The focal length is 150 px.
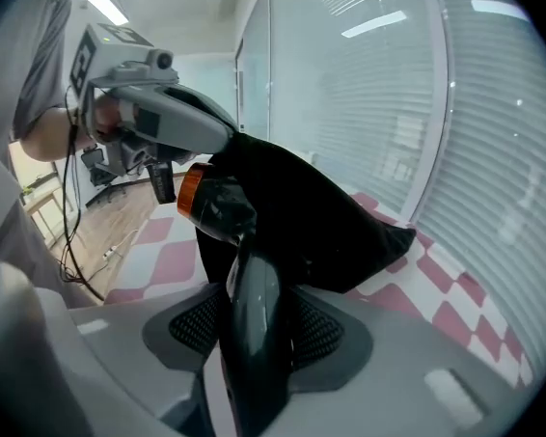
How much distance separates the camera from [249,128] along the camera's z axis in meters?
1.619

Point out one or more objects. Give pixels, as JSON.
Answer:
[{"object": "tent", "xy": [320, 223]}, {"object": "orange ring", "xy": [191, 192]}]

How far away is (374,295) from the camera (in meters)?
0.166

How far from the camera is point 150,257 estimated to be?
189 mm

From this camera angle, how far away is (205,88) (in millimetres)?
1959

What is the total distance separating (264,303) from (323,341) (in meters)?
0.042

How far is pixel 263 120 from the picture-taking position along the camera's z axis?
43.99 inches

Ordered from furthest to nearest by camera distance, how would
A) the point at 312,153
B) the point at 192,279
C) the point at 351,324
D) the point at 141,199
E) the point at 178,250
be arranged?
the point at 141,199, the point at 312,153, the point at 178,250, the point at 192,279, the point at 351,324

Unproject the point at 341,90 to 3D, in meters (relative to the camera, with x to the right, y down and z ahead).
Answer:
(0.251, -0.454, 0.397)

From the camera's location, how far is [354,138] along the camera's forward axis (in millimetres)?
421

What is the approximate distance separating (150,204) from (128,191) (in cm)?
120.5

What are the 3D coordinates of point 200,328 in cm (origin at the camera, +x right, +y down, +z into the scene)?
(-4.3, 6.8, 7.1)

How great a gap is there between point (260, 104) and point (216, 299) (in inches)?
58.30

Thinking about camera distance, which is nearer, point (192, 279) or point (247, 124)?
point (192, 279)

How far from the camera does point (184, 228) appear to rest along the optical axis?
25.8 centimetres

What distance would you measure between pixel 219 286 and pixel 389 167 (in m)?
0.474

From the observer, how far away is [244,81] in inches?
57.70

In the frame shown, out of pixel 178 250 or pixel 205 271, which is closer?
pixel 205 271
